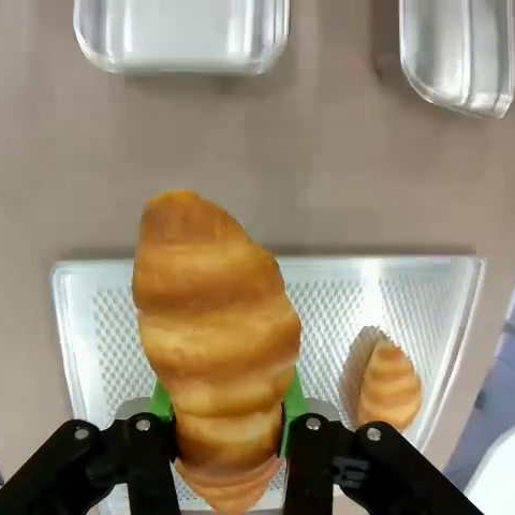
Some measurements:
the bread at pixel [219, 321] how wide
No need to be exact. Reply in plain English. About 0.04 meters.
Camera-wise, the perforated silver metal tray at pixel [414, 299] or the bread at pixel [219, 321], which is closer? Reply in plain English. It looks like the bread is nearer.
